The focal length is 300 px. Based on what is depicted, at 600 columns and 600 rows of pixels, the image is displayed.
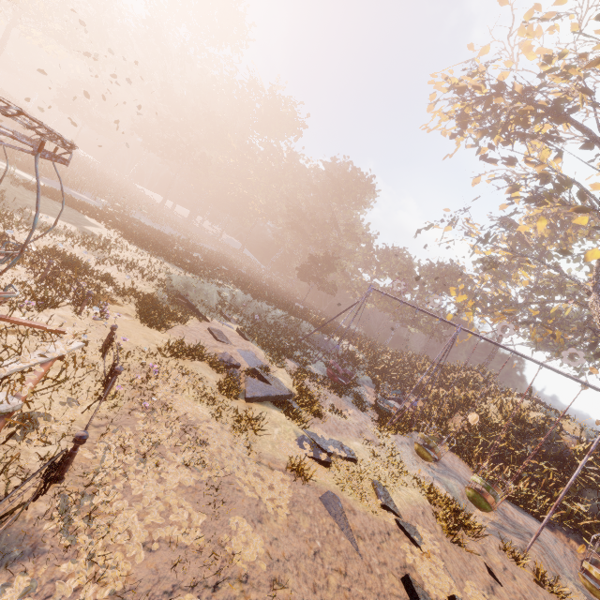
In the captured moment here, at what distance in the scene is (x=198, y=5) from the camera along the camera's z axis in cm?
5191

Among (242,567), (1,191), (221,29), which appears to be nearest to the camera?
(242,567)

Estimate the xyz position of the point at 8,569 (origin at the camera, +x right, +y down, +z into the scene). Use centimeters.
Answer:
(-279, 258, 288)

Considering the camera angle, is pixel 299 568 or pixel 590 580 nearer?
pixel 299 568

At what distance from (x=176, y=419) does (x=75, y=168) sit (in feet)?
144

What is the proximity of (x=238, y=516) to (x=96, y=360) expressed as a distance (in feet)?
15.4

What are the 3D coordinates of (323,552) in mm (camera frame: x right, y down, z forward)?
(450, 4760, 5652)

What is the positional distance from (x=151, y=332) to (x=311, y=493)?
22.6 ft

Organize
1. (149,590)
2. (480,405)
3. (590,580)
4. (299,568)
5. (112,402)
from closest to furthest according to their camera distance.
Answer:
(149,590), (299,568), (112,402), (590,580), (480,405)

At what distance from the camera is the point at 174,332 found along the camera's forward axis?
39.1ft

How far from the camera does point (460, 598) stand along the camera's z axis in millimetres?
6062

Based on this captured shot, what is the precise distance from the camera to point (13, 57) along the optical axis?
2785 inches

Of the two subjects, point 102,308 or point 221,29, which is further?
point 221,29

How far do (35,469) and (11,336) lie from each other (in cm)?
362

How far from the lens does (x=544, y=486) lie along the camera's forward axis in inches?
588

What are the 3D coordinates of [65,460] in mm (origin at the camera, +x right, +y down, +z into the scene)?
(-3009, 2060, 3844)

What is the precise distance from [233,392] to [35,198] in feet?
58.7

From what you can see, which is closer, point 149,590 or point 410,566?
point 149,590

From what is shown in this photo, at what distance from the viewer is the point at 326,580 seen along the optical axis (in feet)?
16.8

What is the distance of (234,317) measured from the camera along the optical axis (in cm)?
1980

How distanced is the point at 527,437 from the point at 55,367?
21.9 m

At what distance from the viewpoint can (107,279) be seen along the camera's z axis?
38.9 ft

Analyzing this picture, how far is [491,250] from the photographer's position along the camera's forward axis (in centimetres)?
2639
